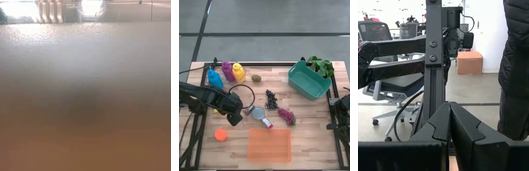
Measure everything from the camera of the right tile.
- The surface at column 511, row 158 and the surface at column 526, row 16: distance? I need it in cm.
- Roughly 63.2 centimeters
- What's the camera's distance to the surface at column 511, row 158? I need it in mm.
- Roughly 35 millimeters
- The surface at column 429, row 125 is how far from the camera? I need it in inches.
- Roughly 2.8 inches
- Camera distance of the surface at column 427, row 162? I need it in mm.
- Roughly 34 millimeters
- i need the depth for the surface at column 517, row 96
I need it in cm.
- Roughly 72.7 centimeters
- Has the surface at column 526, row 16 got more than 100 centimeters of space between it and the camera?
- No
